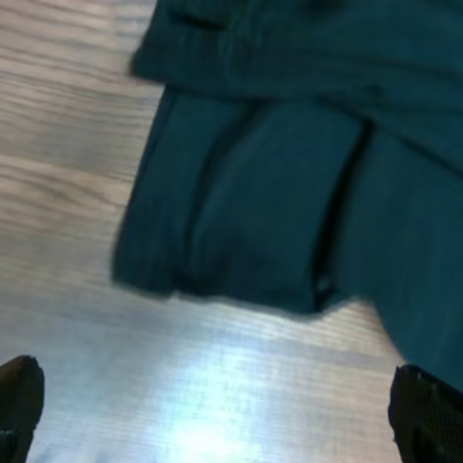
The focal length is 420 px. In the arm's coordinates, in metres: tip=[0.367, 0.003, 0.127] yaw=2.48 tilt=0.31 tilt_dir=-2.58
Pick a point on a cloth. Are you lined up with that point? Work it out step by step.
Cloth: at (386, 162)
Spot straight below the gripper: (191, 255)
Offset right in the image ≈ 0.105 m
Offset up in the image ≈ 0.051 m
Image right, in the arm's axes = (cos(yaw), sin(yaw)) = (cos(2.48), sin(2.48)) = (-0.789, 0.614)
Image up, in the arm's axes = (-sin(yaw), cos(yaw)) = (-0.614, -0.789)
Move = offset right × image right + offset up × image up = 0.105 × (-0.789, 0.614) + 0.051 × (-0.614, -0.789) = (-0.114, 0.024) m
Goal = tip + move = (0.367, 0.003) + (-0.114, 0.024) = (0.253, 0.027) m
Distance to move = √((-0.114)² + 0.024²) = 0.116 m
Lined up (within 0.02 m)? 0.116 ≥ 0.02, so no
